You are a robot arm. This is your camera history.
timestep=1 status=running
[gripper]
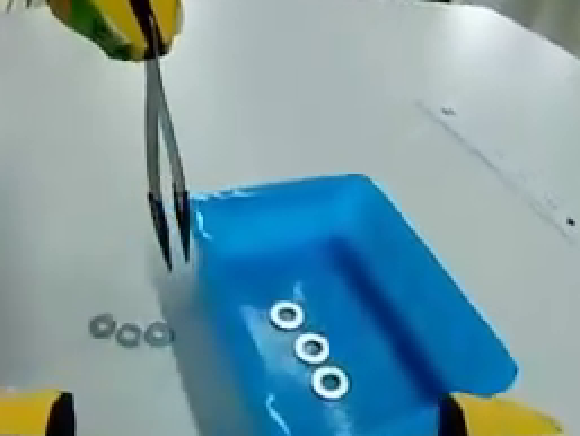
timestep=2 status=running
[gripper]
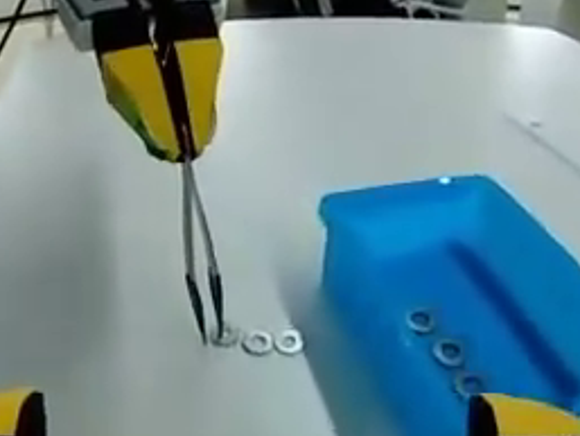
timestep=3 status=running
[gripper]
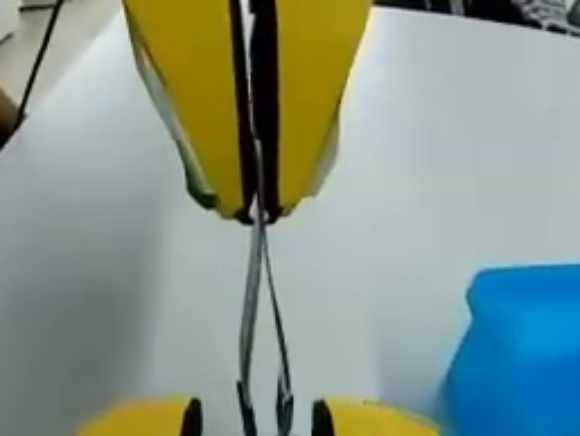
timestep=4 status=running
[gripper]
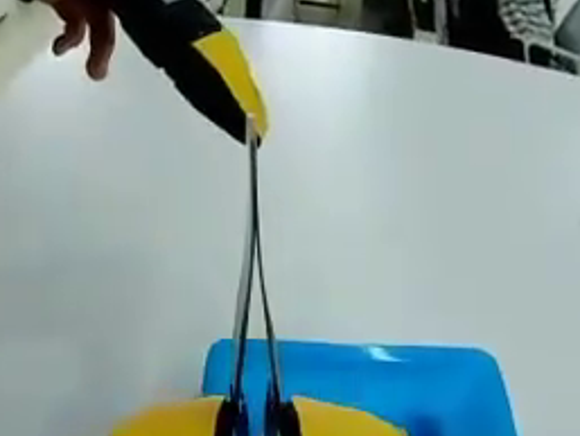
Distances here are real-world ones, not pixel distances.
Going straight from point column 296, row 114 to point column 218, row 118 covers 28.3 centimetres.
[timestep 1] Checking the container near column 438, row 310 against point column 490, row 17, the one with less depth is the container near column 438, row 310.
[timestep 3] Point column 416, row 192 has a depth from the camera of 28.8 centimetres.
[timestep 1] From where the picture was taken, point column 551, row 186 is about 43.8 centimetres away.
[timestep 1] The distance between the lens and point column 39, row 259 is 28.2 centimetres.
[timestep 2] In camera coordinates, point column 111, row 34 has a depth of 16.9 centimetres.
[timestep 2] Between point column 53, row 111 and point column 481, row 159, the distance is 44.1 centimetres.
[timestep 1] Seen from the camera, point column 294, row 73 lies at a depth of 55.2 centimetres.
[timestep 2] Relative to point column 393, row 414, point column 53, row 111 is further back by 25.1 centimetres.
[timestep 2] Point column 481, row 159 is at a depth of 42.4 centimetres.
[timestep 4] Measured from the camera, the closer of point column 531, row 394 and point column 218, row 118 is point column 218, row 118.
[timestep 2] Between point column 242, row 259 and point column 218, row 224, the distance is 3.9 centimetres.
